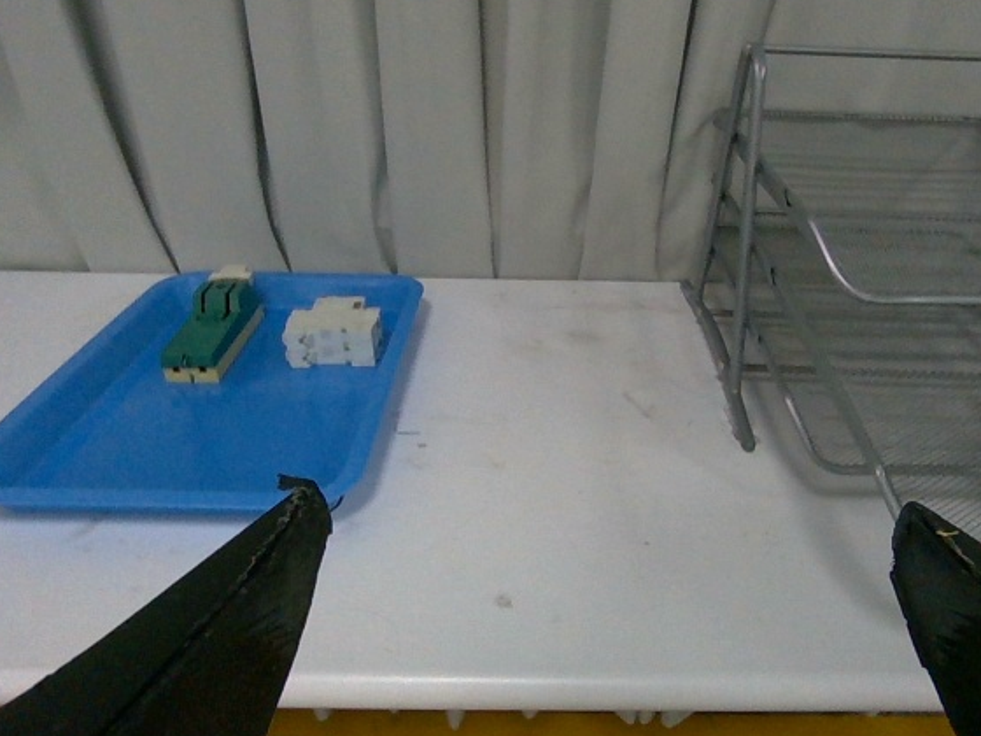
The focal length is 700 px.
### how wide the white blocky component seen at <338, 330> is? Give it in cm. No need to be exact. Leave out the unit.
8

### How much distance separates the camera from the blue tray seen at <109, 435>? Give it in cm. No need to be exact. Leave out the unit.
53

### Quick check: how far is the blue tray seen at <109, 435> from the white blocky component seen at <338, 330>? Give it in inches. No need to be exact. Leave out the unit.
8

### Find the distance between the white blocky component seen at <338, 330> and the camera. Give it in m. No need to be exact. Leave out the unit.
0.60

